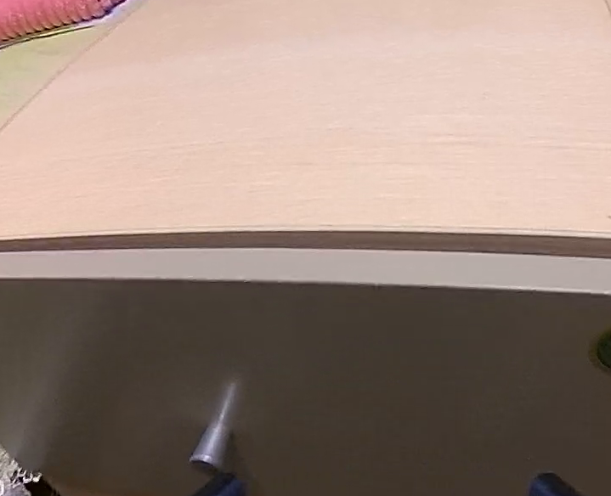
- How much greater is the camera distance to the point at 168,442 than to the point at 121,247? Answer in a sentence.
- The point at 168,442 sits 5.5 centimeters further back.
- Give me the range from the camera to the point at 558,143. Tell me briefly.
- Around 22.1 centimeters.
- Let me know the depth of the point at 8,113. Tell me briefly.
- Close to 38.9 centimeters.
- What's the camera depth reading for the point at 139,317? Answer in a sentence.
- The point at 139,317 sits about 23.2 centimeters away.
